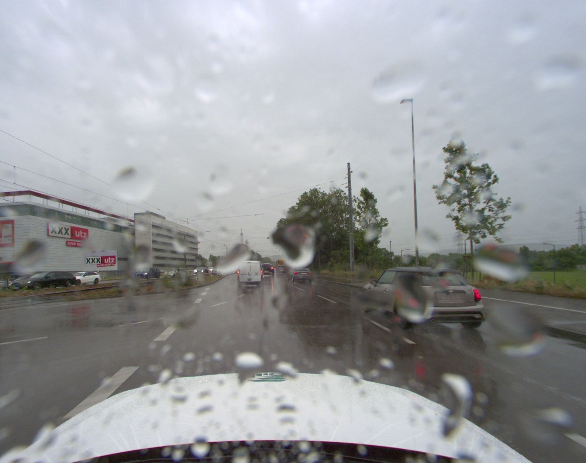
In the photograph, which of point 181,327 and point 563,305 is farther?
point 563,305

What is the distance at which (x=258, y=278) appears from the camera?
1831 cm

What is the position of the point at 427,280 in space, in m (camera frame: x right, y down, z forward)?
(2.81, 1.04, 6.56)

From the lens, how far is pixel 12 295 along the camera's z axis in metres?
16.3

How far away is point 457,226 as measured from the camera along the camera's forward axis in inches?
672

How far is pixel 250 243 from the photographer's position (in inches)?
729

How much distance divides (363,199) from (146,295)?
869 inches

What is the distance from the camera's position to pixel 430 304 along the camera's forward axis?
622 centimetres

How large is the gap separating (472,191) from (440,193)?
1.60m

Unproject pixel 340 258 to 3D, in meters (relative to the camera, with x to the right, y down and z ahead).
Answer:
(5.93, 3.61, 38.91)

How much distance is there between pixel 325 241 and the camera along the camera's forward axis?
144 ft

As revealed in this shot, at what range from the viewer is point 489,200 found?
59.0ft

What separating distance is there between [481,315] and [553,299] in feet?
20.1

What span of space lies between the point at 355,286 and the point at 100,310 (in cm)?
1490

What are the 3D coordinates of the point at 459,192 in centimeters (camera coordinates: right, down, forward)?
(874, -195, 1718)

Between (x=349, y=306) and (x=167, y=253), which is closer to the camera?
(x=349, y=306)

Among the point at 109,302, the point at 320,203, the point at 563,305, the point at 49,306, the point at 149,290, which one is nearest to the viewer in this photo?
the point at 563,305

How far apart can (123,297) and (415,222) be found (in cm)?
1851

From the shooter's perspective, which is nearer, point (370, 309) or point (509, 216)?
point (370, 309)

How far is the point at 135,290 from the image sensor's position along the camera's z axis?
16.1 metres

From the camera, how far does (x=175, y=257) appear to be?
15.8 m

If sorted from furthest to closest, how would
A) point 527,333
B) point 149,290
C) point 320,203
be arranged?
point 320,203 > point 149,290 > point 527,333

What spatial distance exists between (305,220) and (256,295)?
34.1 m
